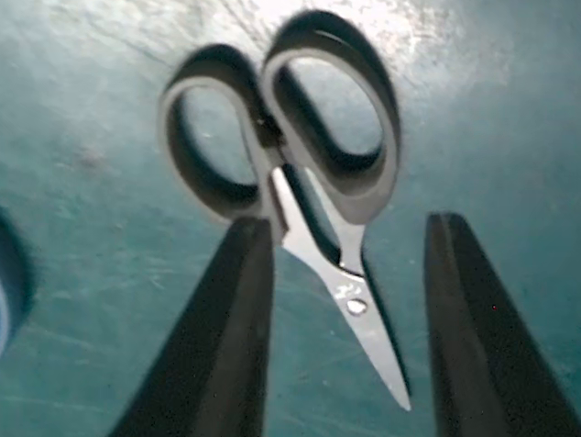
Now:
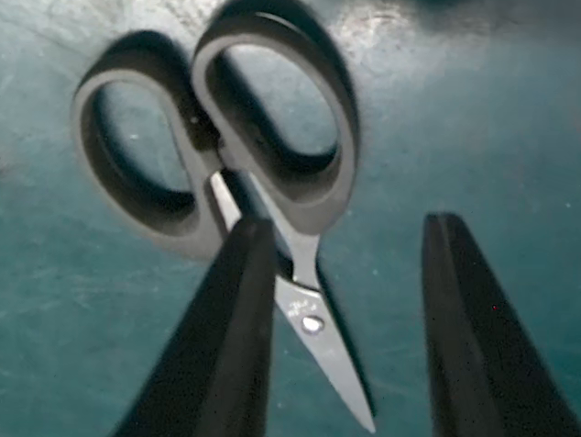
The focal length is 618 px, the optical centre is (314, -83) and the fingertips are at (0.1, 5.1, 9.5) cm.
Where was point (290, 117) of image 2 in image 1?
[340, 121]
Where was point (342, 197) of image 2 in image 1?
[385, 193]
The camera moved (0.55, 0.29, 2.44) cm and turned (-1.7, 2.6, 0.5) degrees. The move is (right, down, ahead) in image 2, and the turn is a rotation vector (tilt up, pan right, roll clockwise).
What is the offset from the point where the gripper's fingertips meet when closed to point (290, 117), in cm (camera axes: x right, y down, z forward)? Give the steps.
In image 1: (340, 121)
Lens distortion: small
Corrected for the turn = (340, 121) rotated by (1.7, -2.6, -0.5) degrees = (314, 101)
Parallax in x = 314 − 290 = 24 px
Pixels from centre = 314 − 314 = 0 px
Depth = (focal length × move right − pixels from centre × move ahead) / parallax = (618 × 0.55 − 0 × 2.44) / 24 = (339.9 − 0) / 24 = 339.9 / 24 = 14.2 cm
Right of the camera ≈ -0.6 cm
Down from the camera ≈ 4.3 cm
From the fingertips = (right, down, depth) − fingertips = (-0.6, 4.3, 14.2) − (0.1, 5.1, 9.5) = (-0.7, -0.8, 4.7) cm
Between the fingers? no
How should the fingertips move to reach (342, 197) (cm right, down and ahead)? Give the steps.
In image 1: (385, 193)
Lens distortion: small, but non-square pixels can throw off triangulation
Depth ≈ 13.3 cm
Right of the camera ≈ 0.6 cm
Down from the camera ≈ 5.6 cm
From the fingertips = (right, down, depth) − fingertips = (0.6, 5.6, 13.3) − (0.1, 5.1, 9.5) = (0.5, 0.5, 3.8) cm
Between the fingers? no
